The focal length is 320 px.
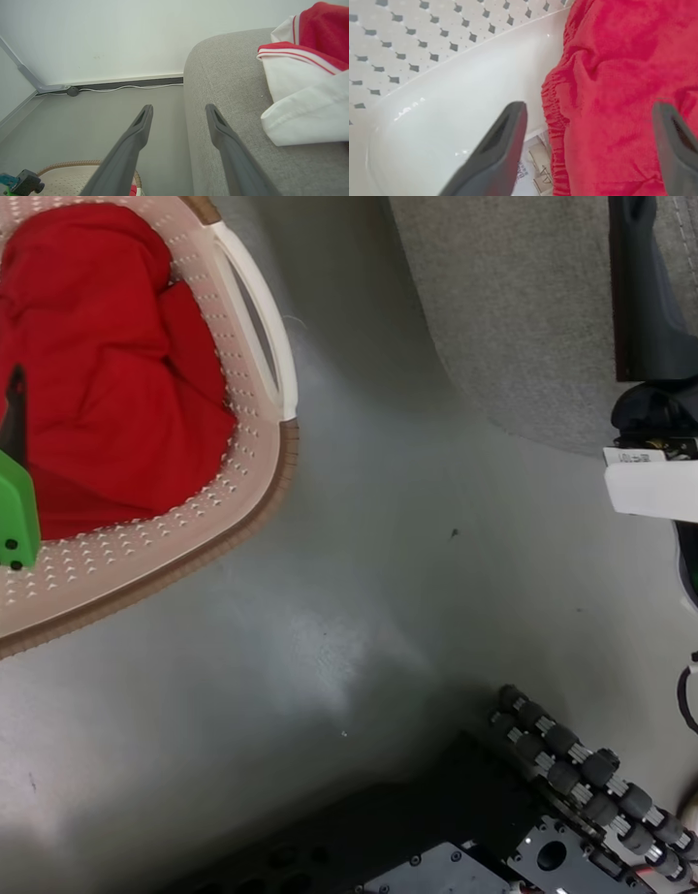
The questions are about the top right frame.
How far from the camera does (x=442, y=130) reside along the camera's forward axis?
198 mm

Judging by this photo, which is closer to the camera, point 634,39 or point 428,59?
point 634,39

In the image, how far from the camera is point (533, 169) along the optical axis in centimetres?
20.2

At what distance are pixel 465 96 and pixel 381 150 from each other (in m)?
0.055

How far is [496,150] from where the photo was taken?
8.6 centimetres

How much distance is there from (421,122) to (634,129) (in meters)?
0.124

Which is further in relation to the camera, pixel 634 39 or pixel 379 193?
pixel 379 193

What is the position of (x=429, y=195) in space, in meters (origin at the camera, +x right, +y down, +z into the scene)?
(-0.054, 0.057, 0.196)

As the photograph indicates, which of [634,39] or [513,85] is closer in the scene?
[634,39]

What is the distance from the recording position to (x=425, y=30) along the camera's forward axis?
176 millimetres

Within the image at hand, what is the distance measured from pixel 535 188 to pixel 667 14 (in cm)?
13.2

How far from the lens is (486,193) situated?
3.05 inches

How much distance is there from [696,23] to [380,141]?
191mm

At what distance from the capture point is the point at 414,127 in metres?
0.197

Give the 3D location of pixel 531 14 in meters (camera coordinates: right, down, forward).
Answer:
(0.006, -0.053, 0.200)

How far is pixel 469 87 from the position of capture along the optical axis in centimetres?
20.0

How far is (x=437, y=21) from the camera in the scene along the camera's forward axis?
174 mm

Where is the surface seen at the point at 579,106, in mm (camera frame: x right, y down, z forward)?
(30, 4, 162)

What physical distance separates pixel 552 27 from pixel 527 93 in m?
0.047

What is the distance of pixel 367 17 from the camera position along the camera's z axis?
147 millimetres

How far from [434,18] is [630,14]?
0.345 feet
